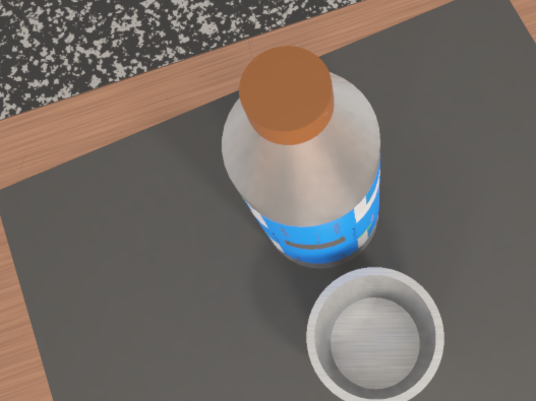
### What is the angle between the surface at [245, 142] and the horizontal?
Approximately 61°

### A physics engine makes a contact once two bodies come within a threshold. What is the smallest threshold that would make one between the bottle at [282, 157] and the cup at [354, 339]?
Approximately 0.5 inches

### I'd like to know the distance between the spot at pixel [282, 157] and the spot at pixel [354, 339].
Approximately 5.6 inches

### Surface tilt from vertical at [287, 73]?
Approximately 90°

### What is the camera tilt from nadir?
Approximately 17°

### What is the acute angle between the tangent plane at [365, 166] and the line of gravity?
Approximately 29°

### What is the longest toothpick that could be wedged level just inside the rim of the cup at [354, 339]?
Approximately 2.1 inches

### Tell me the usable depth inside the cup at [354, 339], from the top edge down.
Approximately 1.6 inches

